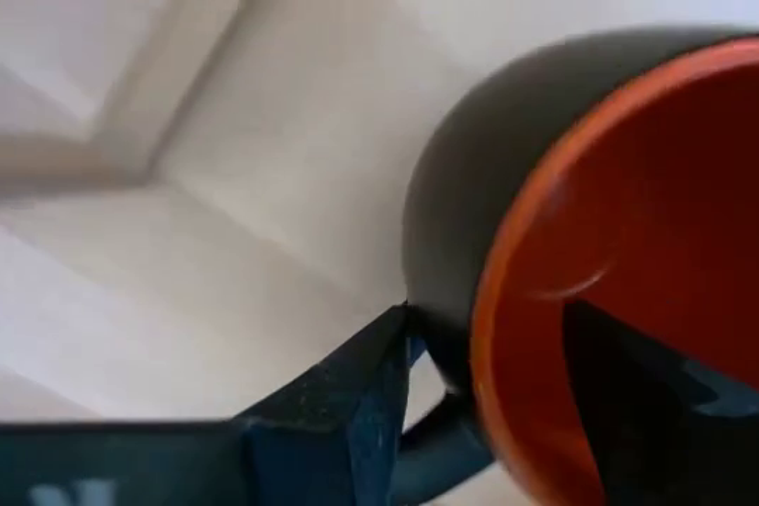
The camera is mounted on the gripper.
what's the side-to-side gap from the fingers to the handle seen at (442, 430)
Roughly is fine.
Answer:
Maybe 10 millimetres left.
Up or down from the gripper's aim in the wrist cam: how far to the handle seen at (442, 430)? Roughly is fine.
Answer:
Around 13 millimetres down, I think.
